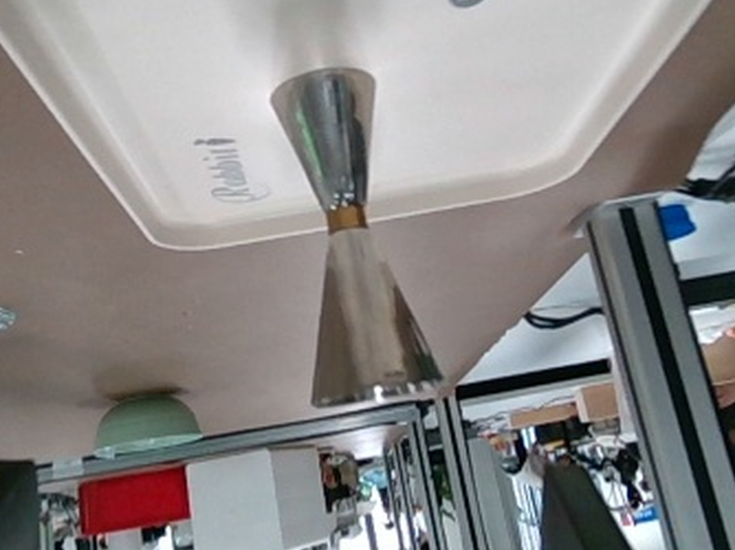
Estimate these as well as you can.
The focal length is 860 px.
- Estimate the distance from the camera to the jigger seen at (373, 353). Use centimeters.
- roughly 27.9 centimeters
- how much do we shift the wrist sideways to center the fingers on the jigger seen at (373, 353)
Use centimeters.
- right 2.0 centimeters
